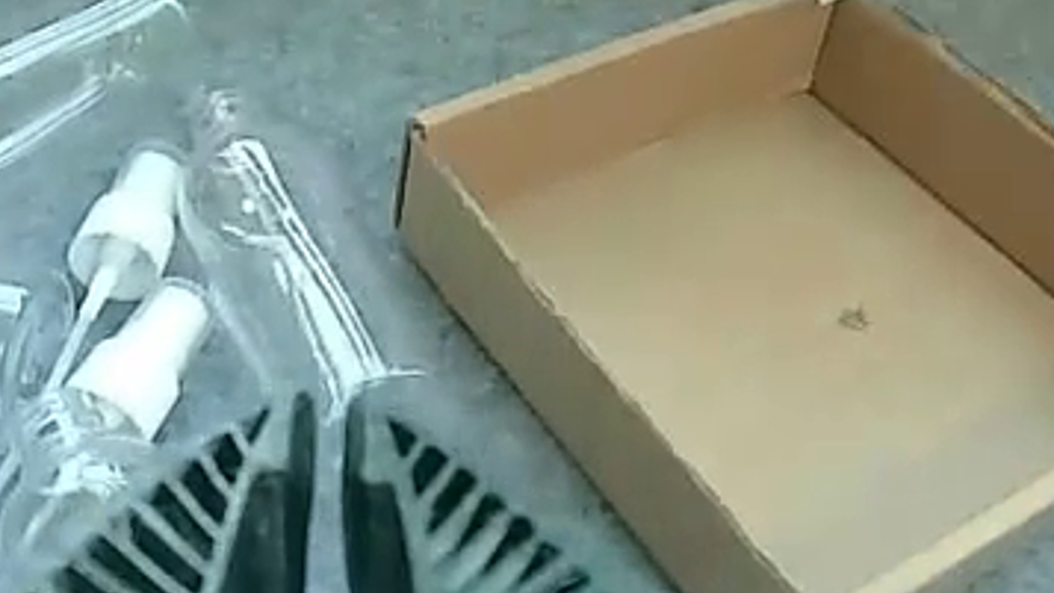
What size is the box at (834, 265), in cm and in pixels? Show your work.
True size ~ 15.7 cm
Edge pixels: (647, 32), (1036, 518)
Size in the image = sqrt((1036 - 647)**2 + (518 - 32)**2) = 623 px
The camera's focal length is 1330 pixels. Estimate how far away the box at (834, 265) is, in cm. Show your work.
Distance = focal length * true size / size in the image = 1330 * 15.7 / 623 = 33.5 cm
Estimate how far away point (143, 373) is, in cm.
30.1
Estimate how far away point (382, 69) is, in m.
0.411
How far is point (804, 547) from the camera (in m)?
0.305
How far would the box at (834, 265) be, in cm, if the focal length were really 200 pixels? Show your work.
Distance = focal length * true size / size in the image = 200 * 15.7 / 623 = 5.0 cm
